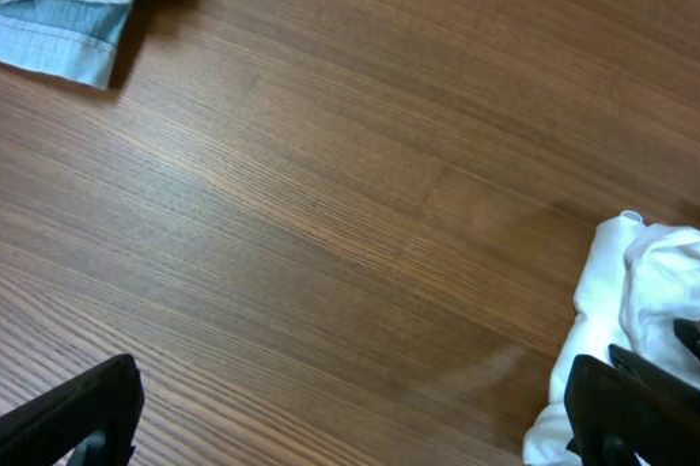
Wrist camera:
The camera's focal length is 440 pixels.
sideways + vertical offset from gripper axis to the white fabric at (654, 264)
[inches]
right: 7.8in, down: 3.2in
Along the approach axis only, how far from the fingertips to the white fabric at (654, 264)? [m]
0.180m
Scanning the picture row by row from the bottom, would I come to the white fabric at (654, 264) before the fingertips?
no
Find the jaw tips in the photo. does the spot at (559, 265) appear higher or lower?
higher
